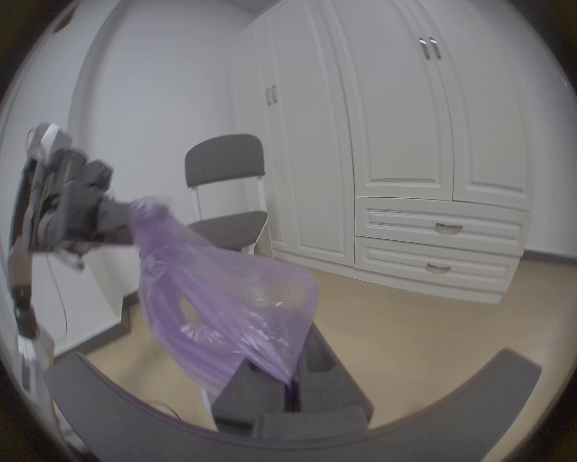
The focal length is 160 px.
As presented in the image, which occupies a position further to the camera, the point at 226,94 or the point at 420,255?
the point at 226,94

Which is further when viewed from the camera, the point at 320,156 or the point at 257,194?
the point at 257,194

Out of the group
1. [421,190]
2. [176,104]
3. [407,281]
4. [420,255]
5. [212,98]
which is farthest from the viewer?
[212,98]

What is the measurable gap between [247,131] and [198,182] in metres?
0.532

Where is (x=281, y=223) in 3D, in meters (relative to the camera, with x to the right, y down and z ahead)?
(-0.047, -0.051, 1.004)

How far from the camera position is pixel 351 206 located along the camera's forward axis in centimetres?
67.4

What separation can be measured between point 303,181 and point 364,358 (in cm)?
80.5

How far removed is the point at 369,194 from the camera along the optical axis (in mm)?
604

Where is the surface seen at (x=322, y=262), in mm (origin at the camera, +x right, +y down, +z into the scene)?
(204, 184, 910)

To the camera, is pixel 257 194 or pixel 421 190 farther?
pixel 257 194

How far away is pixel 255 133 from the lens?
34.19 inches

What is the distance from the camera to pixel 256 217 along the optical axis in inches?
21.78

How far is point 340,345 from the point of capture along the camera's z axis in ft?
1.512

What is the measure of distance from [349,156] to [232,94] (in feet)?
3.248

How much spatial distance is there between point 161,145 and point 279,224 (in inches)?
37.09

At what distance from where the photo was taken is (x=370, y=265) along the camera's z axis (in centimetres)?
70.7

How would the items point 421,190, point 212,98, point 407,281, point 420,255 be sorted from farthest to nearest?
point 212,98, point 407,281, point 420,255, point 421,190

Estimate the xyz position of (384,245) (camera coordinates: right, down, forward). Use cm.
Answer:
(43.0, 6.4, 63.2)

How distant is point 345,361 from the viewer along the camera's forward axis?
1.315 feet

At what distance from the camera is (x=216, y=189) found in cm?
101.5

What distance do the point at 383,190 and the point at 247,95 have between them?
1.008 metres

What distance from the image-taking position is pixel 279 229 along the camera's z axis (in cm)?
103.4

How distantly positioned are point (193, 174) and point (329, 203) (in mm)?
660
